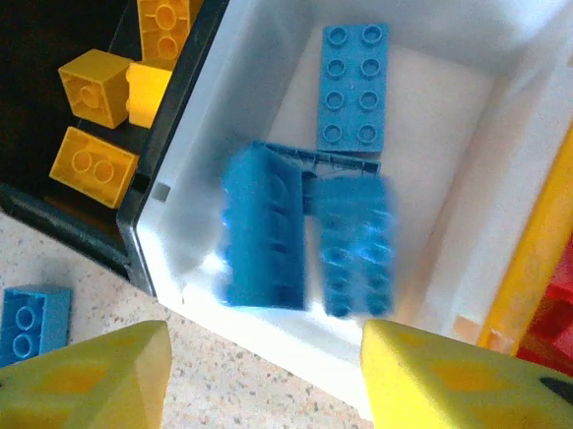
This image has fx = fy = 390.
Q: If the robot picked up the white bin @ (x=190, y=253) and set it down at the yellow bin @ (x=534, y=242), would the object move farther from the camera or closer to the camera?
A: Closer
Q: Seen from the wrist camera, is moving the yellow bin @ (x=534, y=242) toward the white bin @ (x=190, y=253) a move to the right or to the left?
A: Left
